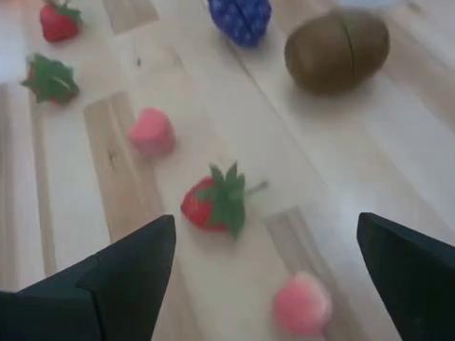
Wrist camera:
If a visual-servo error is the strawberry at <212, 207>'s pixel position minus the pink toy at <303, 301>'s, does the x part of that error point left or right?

left

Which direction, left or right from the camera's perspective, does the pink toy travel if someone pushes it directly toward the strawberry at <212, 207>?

left

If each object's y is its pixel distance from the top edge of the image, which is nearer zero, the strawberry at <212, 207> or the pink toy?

the strawberry

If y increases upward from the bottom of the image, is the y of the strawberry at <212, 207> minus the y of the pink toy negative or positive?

positive

